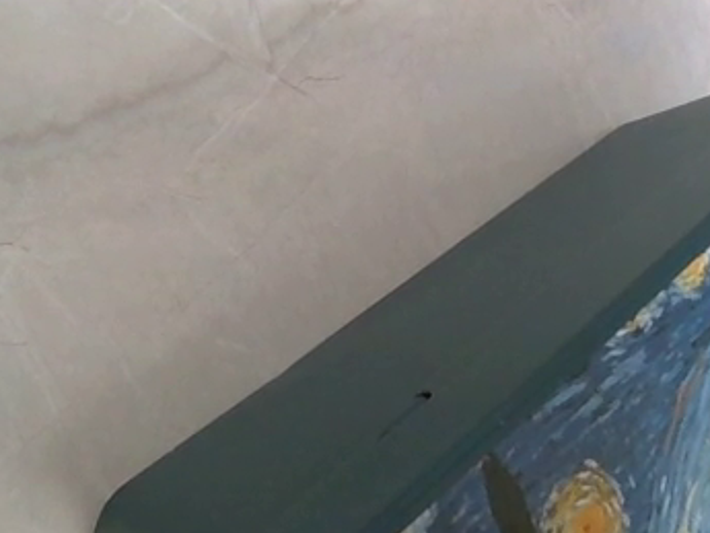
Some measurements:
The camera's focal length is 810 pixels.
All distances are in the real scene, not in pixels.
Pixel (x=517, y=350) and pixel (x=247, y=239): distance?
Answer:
7.0 cm or so.
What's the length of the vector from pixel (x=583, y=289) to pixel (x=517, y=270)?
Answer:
2.5 cm
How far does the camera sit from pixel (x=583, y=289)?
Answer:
Approximately 10.3 cm.
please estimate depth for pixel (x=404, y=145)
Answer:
Its depth is about 17.3 cm.
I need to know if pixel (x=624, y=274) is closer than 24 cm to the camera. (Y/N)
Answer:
Y
